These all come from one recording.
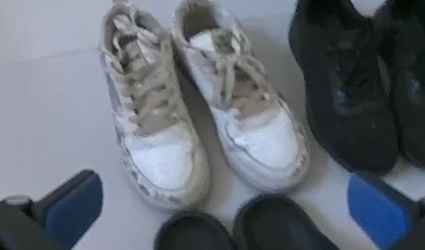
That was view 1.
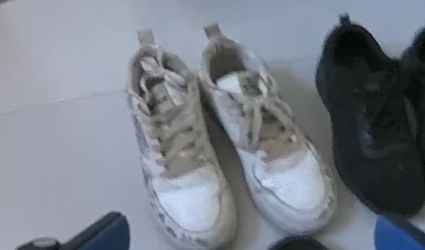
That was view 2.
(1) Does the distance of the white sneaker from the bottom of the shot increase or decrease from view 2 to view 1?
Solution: Increase.
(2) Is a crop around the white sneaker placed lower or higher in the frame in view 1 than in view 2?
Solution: Higher.
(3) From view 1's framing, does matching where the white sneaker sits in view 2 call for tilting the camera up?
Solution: Yes.
